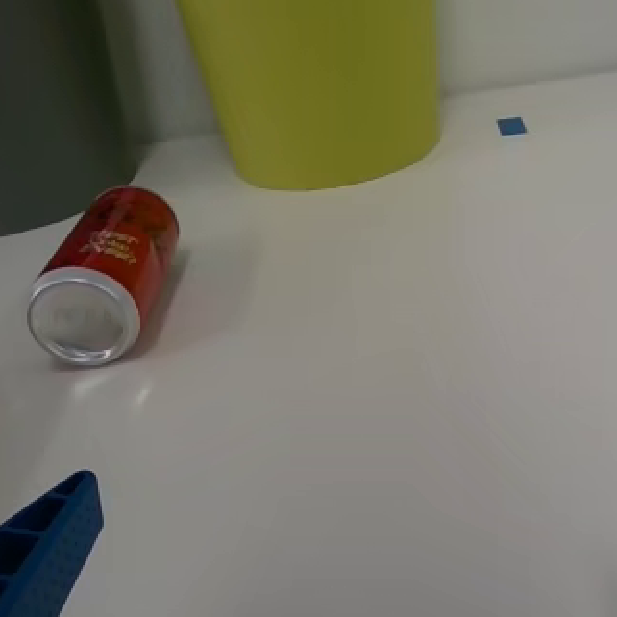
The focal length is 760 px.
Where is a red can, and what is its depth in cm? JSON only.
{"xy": [102, 285], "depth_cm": 33.6}
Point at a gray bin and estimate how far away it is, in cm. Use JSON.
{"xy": [18, 97], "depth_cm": 49.8}
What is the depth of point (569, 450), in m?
0.266
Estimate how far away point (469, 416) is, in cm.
28.9
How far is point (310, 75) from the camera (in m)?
0.475
